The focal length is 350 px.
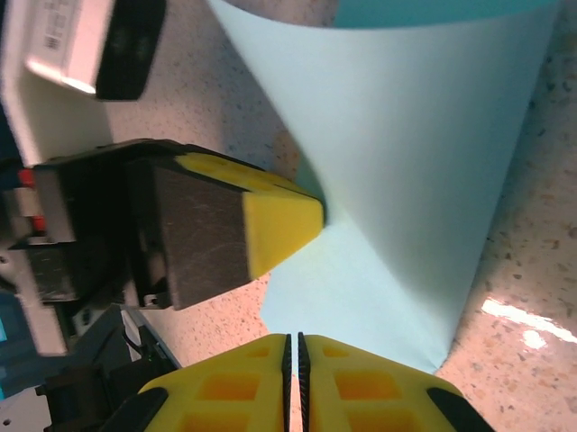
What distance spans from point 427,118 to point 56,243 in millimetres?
121

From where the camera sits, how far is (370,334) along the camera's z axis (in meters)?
0.147

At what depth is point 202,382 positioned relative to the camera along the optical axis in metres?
0.065

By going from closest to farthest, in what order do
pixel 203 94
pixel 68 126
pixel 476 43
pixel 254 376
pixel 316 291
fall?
1. pixel 254 376
2. pixel 476 43
3. pixel 68 126
4. pixel 316 291
5. pixel 203 94

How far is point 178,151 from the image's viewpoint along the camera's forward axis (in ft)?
0.498

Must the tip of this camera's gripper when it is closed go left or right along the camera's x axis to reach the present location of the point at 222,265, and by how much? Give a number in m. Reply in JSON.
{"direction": "left", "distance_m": 0.027}

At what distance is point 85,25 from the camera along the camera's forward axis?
11.1 centimetres

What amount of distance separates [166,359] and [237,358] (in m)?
0.465

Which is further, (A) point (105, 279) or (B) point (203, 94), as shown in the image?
(B) point (203, 94)

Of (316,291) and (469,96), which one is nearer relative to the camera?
(469,96)

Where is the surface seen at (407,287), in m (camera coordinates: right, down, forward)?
(0.042, 0.024, 0.126)

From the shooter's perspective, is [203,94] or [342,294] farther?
[203,94]

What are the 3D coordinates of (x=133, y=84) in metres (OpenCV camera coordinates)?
(-0.063, -0.055, 0.141)

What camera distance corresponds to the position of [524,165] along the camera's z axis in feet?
0.290

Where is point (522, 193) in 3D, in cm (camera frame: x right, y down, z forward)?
(6.0, -0.7, 9.0)

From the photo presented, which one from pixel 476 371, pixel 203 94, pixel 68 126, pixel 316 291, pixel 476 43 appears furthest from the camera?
pixel 203 94

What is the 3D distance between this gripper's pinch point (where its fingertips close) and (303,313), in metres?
0.093

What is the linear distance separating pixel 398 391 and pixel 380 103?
0.293 ft

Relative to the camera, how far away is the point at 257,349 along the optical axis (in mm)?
78

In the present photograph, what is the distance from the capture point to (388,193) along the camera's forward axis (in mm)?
123

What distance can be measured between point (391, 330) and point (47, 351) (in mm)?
123

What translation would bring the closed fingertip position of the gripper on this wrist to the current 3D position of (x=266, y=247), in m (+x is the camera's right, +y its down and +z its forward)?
(-0.010, -0.024, 0.040)

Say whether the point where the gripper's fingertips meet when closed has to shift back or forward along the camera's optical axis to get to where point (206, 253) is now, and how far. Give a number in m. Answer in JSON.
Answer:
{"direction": "forward", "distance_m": 0.039}

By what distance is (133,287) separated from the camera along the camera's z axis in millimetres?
141

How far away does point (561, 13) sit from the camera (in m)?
0.077

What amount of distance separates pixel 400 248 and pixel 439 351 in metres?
0.037

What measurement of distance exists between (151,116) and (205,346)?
0.219m
